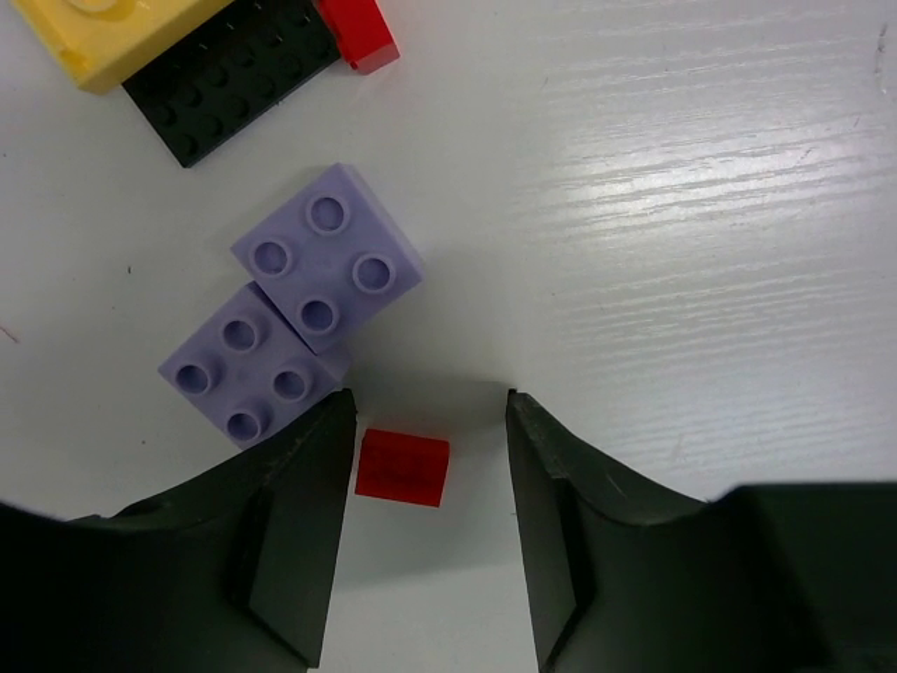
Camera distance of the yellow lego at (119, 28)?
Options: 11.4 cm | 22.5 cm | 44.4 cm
11.4 cm
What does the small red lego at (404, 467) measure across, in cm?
2.4 cm
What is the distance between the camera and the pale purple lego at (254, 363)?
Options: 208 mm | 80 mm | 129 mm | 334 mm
129 mm
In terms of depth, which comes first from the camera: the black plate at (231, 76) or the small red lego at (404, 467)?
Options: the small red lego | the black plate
the black plate
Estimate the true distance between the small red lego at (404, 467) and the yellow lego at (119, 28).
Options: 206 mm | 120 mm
120 mm
